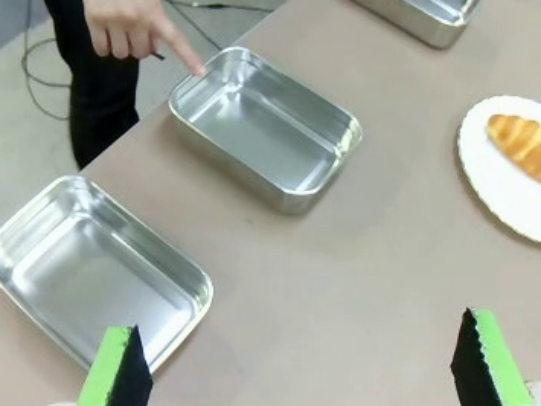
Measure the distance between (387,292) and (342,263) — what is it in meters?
0.06

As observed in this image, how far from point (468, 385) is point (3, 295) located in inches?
18.00

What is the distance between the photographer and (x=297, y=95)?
60.1cm

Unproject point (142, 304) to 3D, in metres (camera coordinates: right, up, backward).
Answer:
(-0.117, -0.094, -0.493)

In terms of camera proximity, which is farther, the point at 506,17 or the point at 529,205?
the point at 506,17

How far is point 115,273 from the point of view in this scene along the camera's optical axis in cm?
50.3

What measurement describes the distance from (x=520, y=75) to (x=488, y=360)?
733 millimetres

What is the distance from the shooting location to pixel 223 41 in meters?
1.93

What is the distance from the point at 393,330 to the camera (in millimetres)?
520

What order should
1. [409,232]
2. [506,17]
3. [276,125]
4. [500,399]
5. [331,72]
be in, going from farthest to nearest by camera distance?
[506,17]
[331,72]
[276,125]
[409,232]
[500,399]

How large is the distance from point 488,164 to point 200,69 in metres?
0.36

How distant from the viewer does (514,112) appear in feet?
2.25

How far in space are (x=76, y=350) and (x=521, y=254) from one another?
479 millimetres

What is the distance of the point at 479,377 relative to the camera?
123 mm

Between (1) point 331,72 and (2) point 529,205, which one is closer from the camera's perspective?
(2) point 529,205

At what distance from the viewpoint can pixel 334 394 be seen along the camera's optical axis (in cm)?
48.0

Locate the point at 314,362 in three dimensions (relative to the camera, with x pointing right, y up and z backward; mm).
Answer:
(41, -146, -494)

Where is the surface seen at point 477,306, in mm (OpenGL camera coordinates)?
(217, -108, -546)

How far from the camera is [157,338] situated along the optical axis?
48.1cm

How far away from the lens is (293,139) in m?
0.62

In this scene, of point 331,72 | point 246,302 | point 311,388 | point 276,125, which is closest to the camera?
point 311,388

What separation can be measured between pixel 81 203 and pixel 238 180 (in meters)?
0.16
